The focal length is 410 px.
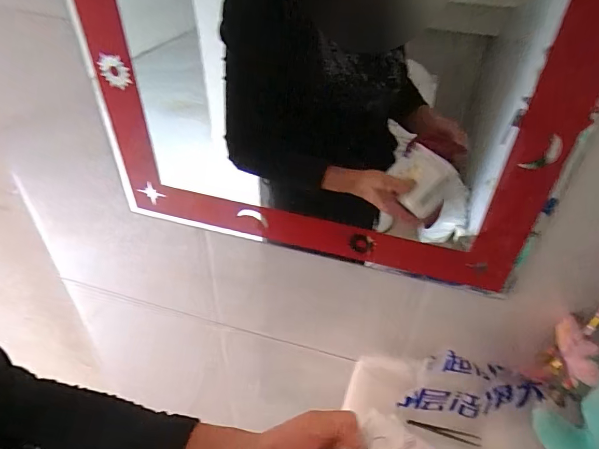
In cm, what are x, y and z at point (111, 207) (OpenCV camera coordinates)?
(-25.1, -2.3, 57.3)

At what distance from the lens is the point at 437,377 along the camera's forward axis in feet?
1.63

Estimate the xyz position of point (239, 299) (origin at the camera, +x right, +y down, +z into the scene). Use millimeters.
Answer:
(-89, 115, 631)

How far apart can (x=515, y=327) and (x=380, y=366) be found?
183mm

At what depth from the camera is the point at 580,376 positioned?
392mm

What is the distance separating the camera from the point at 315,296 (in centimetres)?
58.7

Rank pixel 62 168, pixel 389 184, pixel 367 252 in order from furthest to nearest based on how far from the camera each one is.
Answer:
pixel 389 184 > pixel 62 168 > pixel 367 252

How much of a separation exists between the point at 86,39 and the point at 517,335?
0.59m

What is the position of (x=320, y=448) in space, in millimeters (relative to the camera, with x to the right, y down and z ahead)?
(18, 192, 350)

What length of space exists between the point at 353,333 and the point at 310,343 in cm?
7.8

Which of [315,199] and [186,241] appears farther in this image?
[315,199]

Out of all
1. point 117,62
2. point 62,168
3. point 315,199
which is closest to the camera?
point 117,62

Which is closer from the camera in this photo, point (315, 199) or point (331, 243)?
point (331, 243)

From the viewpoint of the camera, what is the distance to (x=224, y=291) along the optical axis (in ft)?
2.06

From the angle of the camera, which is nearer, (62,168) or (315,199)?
(62,168)

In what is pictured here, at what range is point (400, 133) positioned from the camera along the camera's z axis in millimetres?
864

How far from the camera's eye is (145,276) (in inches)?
25.67

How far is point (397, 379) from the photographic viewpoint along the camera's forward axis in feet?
1.73

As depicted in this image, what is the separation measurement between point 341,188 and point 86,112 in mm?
378

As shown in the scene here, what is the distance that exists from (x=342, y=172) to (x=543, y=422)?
1.421 feet

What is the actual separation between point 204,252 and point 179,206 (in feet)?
0.27

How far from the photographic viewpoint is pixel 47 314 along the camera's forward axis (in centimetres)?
87.8

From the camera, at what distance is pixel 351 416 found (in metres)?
0.36
